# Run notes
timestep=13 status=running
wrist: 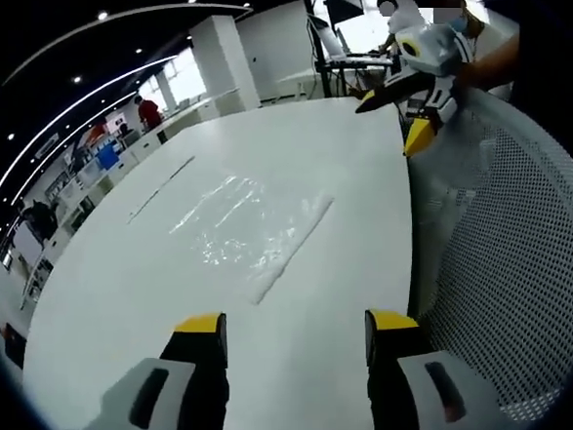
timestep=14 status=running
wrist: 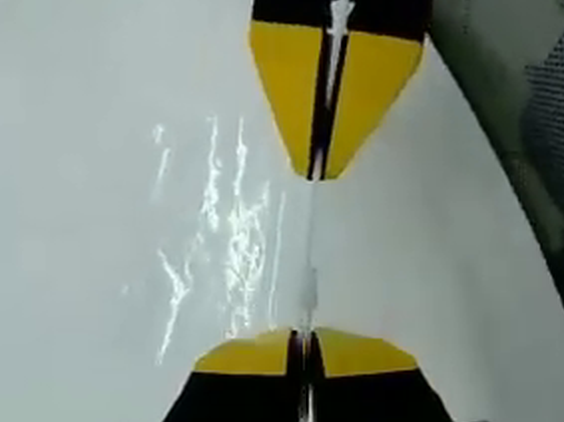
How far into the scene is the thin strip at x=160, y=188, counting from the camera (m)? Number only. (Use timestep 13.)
0.516

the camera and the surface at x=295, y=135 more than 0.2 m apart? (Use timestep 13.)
Yes

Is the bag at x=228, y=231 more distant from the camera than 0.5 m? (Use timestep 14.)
No

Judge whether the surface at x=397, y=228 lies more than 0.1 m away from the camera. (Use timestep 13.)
Yes

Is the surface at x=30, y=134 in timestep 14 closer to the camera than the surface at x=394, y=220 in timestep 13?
No

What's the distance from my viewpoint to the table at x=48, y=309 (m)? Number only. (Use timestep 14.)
0.297

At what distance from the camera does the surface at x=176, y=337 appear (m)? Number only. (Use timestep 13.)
0.075

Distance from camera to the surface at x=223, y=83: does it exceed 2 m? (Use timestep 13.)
Yes

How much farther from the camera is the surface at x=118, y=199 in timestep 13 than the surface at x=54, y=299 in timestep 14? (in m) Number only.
0.328

